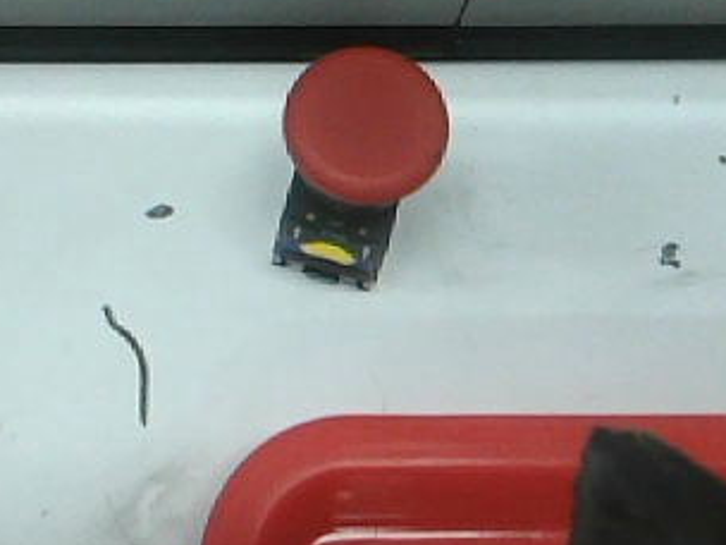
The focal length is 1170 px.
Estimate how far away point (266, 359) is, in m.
0.320
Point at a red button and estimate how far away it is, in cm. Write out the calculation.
Pixel: (368, 123)
Edge pixels: (285, 126), (447, 126)
Size in pixels = 447 - 285 = 162 px
Real size ≈ 3.7 cm
Depth = focal length × real size / size in pixels = 1170 × 3.7 / 162 = 26.7 cm
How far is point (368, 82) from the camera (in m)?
0.269
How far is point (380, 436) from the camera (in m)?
0.282
